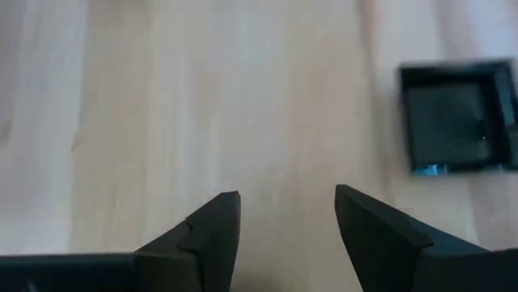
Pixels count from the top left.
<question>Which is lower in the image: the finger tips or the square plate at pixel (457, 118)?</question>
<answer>The finger tips</answer>
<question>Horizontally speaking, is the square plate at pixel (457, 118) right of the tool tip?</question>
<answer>Yes</answer>
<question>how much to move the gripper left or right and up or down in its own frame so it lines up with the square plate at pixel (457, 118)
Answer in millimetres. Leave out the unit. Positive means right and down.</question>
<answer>(98, -23)</answer>
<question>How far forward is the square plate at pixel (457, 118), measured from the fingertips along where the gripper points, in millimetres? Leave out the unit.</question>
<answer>44</answer>
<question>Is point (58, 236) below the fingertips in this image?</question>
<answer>Yes</answer>
